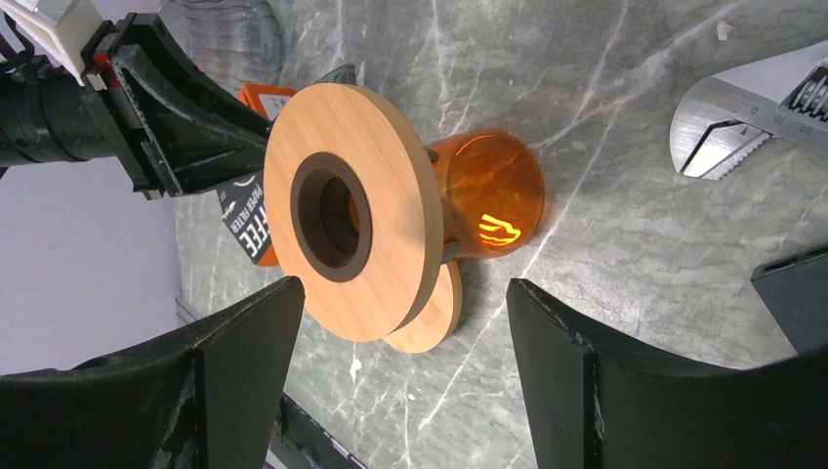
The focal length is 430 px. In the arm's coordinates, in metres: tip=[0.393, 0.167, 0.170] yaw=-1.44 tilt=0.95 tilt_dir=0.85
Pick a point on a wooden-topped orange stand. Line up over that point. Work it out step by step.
Wooden-topped orange stand: pixel (349, 158)
Spot straight below the gripper: (586, 223)
Gap right in the picture ≈ -0.047 m
Gap up in the picture ≈ 0.042 m
Picture right, in the arm's axes = (cos(yaw), sin(yaw)) = (cos(-1.44), sin(-1.44)) = (0.130, -0.991)
Picture up, in the arm's axes = (-sin(yaw), cos(yaw)) = (0.991, 0.130)
Move = gap right × picture right + gap up × picture up = -0.047 × (0.130, -0.991) + 0.042 × (0.991, 0.130) = (0.036, 0.052) m
Goal = tip + move = (0.393, 0.167) + (0.036, 0.052) = (0.429, 0.219) m
Length of the move = √(0.036² + 0.052²) = 0.063 m
Lined up before moving (within 0.02 m)? 0.063 ≥ 0.02, so no
